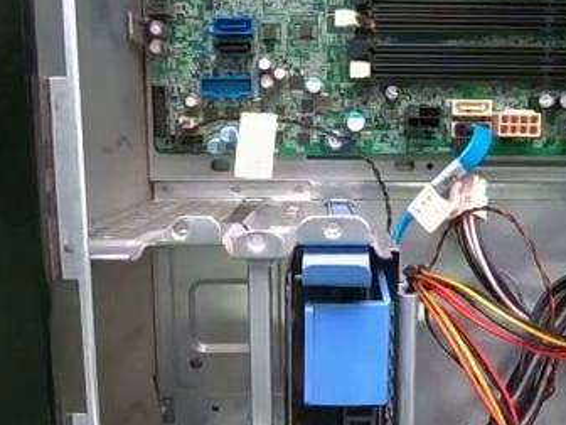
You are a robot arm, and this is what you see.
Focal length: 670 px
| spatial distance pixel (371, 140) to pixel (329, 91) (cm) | 2.8 |
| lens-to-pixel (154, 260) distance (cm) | 31.9 |
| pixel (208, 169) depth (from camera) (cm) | 30.4 |
